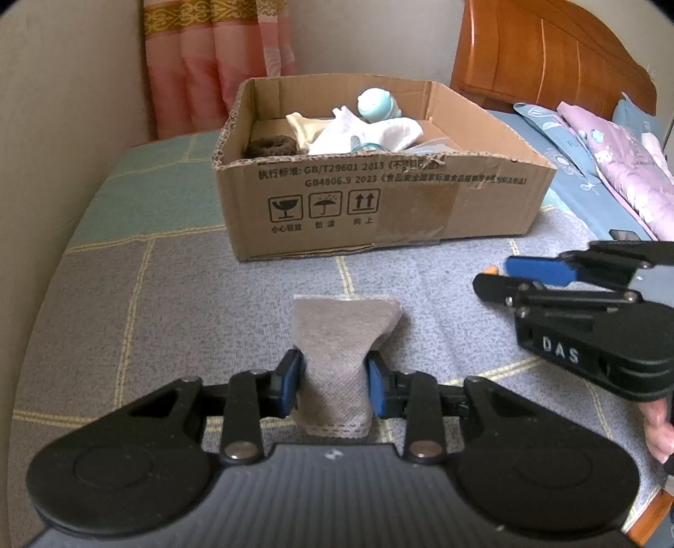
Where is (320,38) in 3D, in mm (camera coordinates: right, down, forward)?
(-41, -810, 800)

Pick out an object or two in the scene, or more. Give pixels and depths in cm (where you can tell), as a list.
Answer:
- open cardboard box (379,202): 19.7 cm
- grey fabric pouch (341,337): 14.5 cm
- earplug (491,269)
- blue plush toy (375,103): 33.2 cm
- pink quilt (619,165)
- wooden headboard (556,59): 76.3 cm

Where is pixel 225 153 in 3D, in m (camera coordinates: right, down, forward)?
(-0.067, -0.082, 0.176)

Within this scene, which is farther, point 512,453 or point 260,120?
point 260,120

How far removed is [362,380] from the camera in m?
0.131

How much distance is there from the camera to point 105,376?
0.495 feet

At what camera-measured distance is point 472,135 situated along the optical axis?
0.303 metres

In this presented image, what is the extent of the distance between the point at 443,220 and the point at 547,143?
37.25 inches

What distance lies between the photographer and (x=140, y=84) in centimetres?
43.7

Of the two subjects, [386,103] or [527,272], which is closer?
[527,272]

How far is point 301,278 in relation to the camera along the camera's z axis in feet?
0.689

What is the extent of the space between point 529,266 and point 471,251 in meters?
0.057

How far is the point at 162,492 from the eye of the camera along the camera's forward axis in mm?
43

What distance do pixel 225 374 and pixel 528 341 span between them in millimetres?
157

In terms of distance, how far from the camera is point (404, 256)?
22.9 centimetres

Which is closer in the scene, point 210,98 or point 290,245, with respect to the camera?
point 290,245

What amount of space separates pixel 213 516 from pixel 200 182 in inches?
11.91

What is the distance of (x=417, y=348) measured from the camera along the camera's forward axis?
0.590ft
